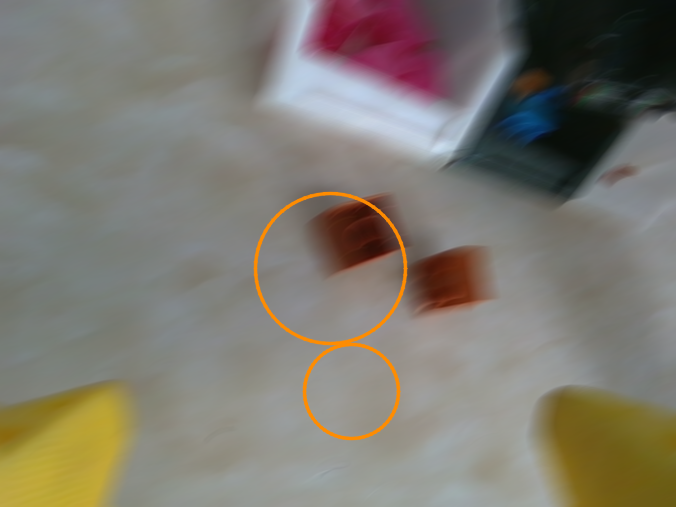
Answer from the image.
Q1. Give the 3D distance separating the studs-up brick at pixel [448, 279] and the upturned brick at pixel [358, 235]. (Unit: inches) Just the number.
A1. 2.2

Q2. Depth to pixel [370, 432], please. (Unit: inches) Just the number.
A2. 8.3

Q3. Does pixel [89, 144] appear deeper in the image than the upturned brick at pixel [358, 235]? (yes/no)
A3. No

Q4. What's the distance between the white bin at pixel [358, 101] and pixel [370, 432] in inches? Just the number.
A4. 6.6

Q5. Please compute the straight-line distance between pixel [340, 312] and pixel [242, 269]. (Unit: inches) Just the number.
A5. 2.2

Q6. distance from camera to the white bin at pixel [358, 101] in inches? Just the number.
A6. 8.2

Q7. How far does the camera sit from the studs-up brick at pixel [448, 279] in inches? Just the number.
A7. 9.1

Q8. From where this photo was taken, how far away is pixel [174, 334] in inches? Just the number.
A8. 6.9

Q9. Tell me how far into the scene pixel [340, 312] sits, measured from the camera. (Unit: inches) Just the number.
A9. 8.6

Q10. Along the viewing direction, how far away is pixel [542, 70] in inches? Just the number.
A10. 8.6

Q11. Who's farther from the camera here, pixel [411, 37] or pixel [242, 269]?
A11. pixel [411, 37]

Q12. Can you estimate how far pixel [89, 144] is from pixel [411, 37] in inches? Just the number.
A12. 7.5

